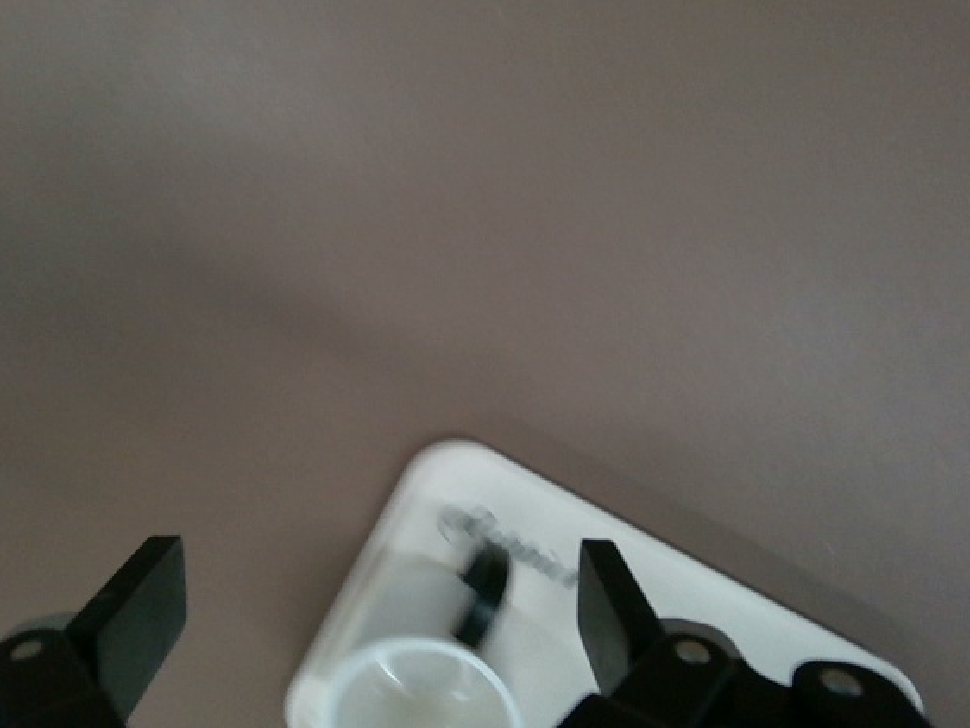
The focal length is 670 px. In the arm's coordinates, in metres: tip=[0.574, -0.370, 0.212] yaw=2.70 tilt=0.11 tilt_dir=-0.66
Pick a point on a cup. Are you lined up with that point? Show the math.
Cup: pixel (415, 675)
Going straight down, the gripper lands at: (447, 406)
Error right in the picture ≈ -0.020 m
Error up in the picture ≈ -0.159 m
Picture right, in the arm's axes = (cos(yaw), sin(yaw)) = (cos(2.70), sin(2.70)) = (-0.904, 0.427)
Picture up, in the arm's axes = (-sin(yaw), cos(yaw)) = (-0.427, -0.904)
Move = error right · picture right + error up · picture up = -0.020 · (-0.904, 0.427) + (-0.159) · (-0.427, -0.904) = (0.086, 0.135) m
Goal = tip + move = (0.574, -0.370) + (0.086, 0.135) = (0.660, -0.235) m
Distance to move = √(0.086² + 0.135²) = 0.160 m
Lined up (within 0.02 m)? 0.160 ≥ 0.02, so no
